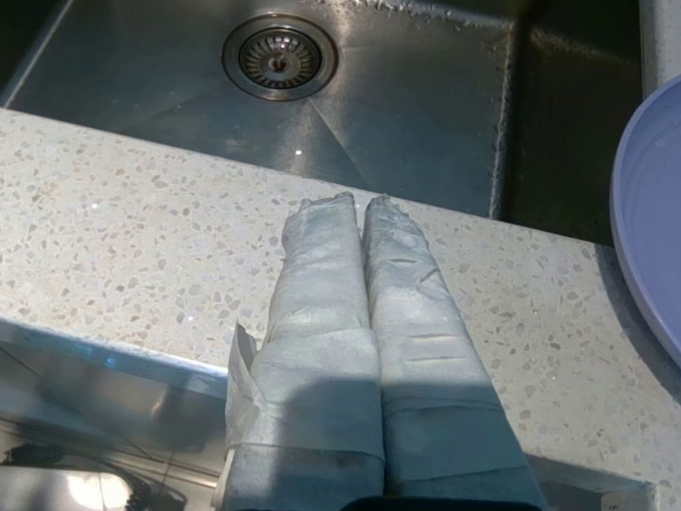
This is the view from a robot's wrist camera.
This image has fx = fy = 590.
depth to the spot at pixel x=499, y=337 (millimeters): 243
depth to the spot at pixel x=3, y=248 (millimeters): 248
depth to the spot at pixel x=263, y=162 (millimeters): 561
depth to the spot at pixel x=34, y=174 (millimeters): 265
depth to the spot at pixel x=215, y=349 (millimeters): 232
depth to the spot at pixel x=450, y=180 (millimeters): 566
